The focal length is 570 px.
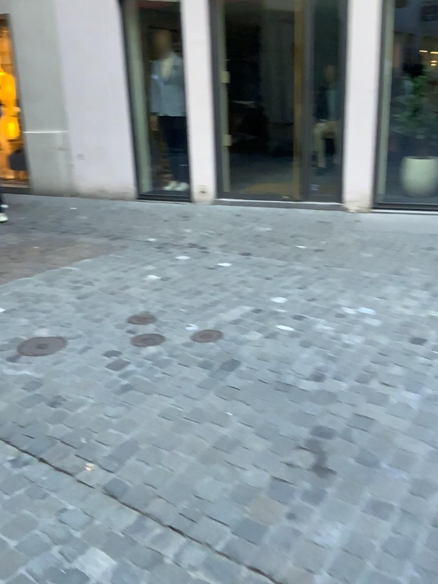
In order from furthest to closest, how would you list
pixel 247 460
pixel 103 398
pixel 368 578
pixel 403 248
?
pixel 403 248 → pixel 103 398 → pixel 247 460 → pixel 368 578

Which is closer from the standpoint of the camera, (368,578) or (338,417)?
(368,578)

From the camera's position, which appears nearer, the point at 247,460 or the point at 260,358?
the point at 247,460

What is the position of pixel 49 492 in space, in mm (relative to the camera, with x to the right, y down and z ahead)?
(-584, 690, 1981)

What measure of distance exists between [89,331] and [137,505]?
4.93 ft

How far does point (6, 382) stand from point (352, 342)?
174 cm

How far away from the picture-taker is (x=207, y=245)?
4942 millimetres

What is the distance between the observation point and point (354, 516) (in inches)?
71.3

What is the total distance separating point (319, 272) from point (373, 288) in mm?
475

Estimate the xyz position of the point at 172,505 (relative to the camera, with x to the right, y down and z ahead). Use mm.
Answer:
(-154, 707, 1906)

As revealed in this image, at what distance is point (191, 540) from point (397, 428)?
3.12 feet

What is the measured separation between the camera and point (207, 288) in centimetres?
385

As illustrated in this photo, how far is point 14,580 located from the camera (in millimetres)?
1620

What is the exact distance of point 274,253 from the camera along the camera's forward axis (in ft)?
15.2

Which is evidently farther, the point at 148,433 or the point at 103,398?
the point at 103,398

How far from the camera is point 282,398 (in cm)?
250

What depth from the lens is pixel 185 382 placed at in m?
2.66

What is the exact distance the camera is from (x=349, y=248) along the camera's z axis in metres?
4.74

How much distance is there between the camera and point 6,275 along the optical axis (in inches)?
170

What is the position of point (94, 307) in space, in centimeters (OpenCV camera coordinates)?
(-78, 10, 361)

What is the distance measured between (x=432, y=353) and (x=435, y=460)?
2.99 feet

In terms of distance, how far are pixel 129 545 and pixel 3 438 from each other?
821 mm

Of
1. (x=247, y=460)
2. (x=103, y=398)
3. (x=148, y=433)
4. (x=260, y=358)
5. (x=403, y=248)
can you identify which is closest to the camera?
(x=247, y=460)
